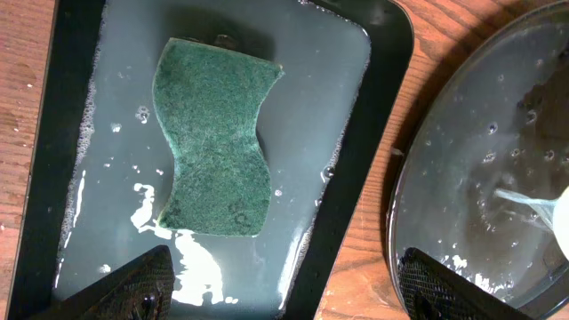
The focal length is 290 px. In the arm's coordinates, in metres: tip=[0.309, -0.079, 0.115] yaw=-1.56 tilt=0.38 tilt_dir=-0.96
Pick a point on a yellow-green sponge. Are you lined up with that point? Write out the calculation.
Yellow-green sponge: pixel (214, 83)
Spot straight below the gripper: (237, 176)
Gap right in the picture ≈ -0.011 m
Gap up in the picture ≈ 0.058 m
Picture right, in the arm's axes = (cos(yaw), sin(yaw)) = (cos(-1.56), sin(-1.56)) = (0.011, -1.000)
Picture up, in the arm's axes = (-sin(yaw), cos(yaw)) = (1.000, 0.011)
Move = gap right * picture right + gap up * picture up = -0.011 * (0.011, -1.000) + 0.058 * (1.000, 0.011) = (0.058, 0.012) m
Target = tip + move = (0.309, -0.079) + (0.058, 0.012) = (0.367, -0.067) m
Distance to move = sqrt(0.058^2 + 0.012^2) = 0.059 m
Lined up (within 0.02 m)? 0.059 >= 0.02, so no
